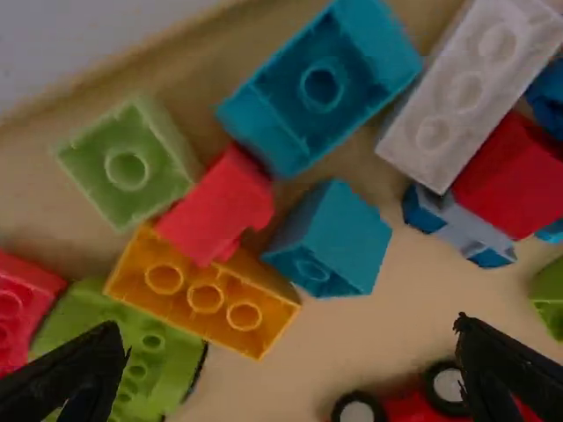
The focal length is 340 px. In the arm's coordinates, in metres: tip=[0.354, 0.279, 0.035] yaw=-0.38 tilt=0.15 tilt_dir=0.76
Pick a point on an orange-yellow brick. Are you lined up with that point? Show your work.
Orange-yellow brick: pixel (206, 301)
Spot straight below the gripper: (283, 274)
Error right in the picture ~ -0.029 m
Error up in the picture ~ -0.008 m
Picture right, in the arm's axes = (cos(yaw), sin(yaw)) = (cos(-0.38), sin(-0.38)) = (0.929, -0.371)
Picture up, in the arm's axes = (-sin(yaw), cos(yaw)) = (0.371, 0.929)
Move = error right * picture right + error up * picture up = -0.029 * (0.929, -0.371) + (-0.008) * (0.371, 0.929) = (-0.030, 0.003) m
Target = tip + move = (0.354, 0.279) + (-0.030, 0.003) = (0.324, 0.282) m
Distance to move = sqrt((-0.030)**2 + 0.003**2) = 0.030 m
Lined up (within 0.02 m)? 0.030 >= 0.02, so no
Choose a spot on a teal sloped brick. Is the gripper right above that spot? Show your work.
Teal sloped brick: pixel (330, 239)
Spot straight below the gripper: (283, 274)
Error right in the picture ~ 0.015 m
Error up in the picture ~ 0.018 m
Picture right, in the arm's axes = (cos(yaw), sin(yaw)) = (cos(-0.38), sin(-0.38)) = (0.929, -0.371)
Picture up, in the arm's axes = (-sin(yaw), cos(yaw)) = (0.371, 0.929)
Move = error right * picture right + error up * picture up = 0.015 * (0.929, -0.371) + 0.018 * (0.371, 0.929) = (0.021, 0.011) m
Target = tip + move = (0.354, 0.279) + (0.021, 0.011) = (0.375, 0.290) m
Distance to move = sqrt(0.021**2 + 0.011**2) = 0.024 m
Lined up (within 0.02 m)? 0.024 >= 0.02, so no
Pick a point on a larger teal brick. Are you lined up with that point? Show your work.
Larger teal brick: pixel (319, 85)
Spot straight below the gripper: (283, 274)
Error right in the picture ~ 0.011 m
Error up in the picture ~ 0.067 m
Picture right, in the arm's axes = (cos(yaw), sin(yaw)) = (cos(-0.38), sin(-0.38)) = (0.929, -0.371)
Picture up, in the arm's axes = (-sin(yaw), cos(yaw)) = (0.371, 0.929)
Move = error right * picture right + error up * picture up = 0.011 * (0.929, -0.371) + 0.067 * (0.371, 0.929) = (0.035, 0.058) m
Target = tip + move = (0.354, 0.279) + (0.035, 0.058) = (0.389, 0.337) m
Distance to move = sqrt(0.035**2 + 0.058**2) = 0.068 m
Lined up (within 0.02 m)? 0.068 >= 0.02, so no
